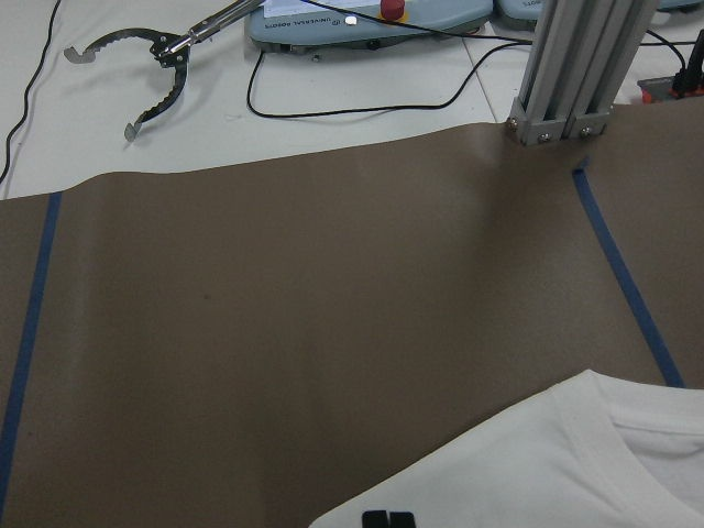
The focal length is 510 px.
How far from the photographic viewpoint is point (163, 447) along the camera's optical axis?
0.979 ft

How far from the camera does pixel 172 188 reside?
399 mm

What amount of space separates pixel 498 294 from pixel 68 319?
0.289m

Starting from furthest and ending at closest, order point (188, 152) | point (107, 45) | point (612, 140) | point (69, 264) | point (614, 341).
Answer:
point (107, 45), point (188, 152), point (612, 140), point (69, 264), point (614, 341)

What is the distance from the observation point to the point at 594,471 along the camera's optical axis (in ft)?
0.908

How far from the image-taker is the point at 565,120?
0.378 m

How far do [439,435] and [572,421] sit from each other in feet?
0.250

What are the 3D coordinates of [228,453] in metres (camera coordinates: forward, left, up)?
(0.294, 0.071, -0.107)

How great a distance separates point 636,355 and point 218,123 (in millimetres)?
476

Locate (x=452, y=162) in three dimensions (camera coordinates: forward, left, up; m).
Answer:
(0.395, -0.077, 0.081)

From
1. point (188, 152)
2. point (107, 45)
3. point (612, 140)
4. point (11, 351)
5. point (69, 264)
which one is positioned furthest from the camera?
point (107, 45)

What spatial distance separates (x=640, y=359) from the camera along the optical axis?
30.7cm

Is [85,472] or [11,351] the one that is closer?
[85,472]

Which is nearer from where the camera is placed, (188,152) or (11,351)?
(11,351)

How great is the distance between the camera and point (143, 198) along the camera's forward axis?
15.54 inches

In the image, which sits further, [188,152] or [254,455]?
[188,152]

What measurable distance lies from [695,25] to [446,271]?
53.4 centimetres

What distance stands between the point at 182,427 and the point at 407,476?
0.442 ft

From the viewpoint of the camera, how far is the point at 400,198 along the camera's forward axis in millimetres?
381

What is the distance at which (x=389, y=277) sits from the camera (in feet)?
1.138

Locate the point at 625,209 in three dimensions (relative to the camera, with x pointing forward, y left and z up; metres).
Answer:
(0.363, -0.194, 0.041)

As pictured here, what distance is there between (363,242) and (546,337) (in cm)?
13.6

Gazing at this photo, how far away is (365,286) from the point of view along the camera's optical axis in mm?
345
